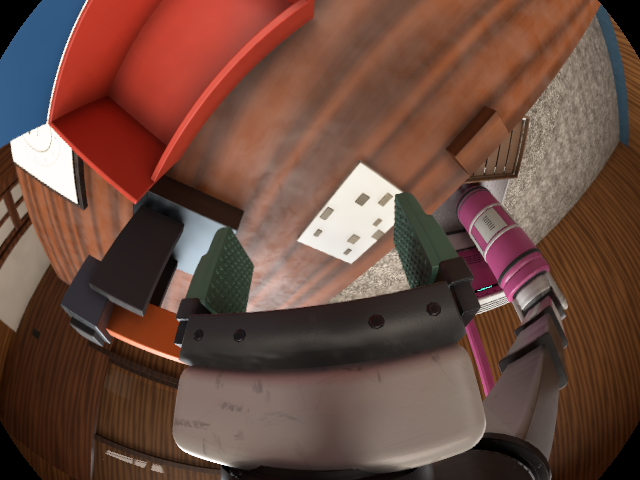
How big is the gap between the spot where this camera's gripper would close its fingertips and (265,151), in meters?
0.197

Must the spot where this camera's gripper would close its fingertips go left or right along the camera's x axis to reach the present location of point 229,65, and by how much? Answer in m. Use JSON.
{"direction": "left", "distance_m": 0.074}

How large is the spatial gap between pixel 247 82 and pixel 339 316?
27.2 cm

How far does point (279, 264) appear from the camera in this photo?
0.434 m

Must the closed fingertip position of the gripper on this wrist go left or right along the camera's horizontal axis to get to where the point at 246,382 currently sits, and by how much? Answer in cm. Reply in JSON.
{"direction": "left", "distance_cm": 1.8}

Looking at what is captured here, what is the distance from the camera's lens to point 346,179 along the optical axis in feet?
0.979

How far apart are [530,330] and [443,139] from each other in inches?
14.71

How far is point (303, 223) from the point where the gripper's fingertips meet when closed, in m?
0.236

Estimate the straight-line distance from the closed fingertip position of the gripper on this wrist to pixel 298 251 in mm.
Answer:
282

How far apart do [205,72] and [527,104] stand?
0.478m

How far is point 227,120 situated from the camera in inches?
9.42

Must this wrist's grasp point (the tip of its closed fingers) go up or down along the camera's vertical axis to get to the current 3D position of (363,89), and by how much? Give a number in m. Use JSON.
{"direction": "up", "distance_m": 0.178}

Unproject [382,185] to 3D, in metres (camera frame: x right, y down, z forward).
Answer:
(0.090, -0.079, 0.305)

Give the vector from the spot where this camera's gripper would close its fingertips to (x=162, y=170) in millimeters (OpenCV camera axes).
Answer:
(-183, -78, 75)

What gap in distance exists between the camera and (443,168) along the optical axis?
0.296 metres

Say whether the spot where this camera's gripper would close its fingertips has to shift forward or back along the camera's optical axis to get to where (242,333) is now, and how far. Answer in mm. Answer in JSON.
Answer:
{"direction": "back", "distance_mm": 67}

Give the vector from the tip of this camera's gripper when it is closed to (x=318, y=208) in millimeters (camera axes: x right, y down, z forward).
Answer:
(0, -46, 213)

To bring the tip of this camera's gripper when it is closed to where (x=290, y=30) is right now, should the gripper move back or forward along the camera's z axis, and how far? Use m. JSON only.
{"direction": "forward", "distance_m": 0.021}

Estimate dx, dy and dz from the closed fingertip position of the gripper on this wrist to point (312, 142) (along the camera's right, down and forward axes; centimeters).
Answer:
(-0.7, -12.4, 13.9)

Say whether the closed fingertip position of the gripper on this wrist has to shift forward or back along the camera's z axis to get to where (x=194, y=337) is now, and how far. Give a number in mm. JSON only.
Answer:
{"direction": "back", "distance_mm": 66}
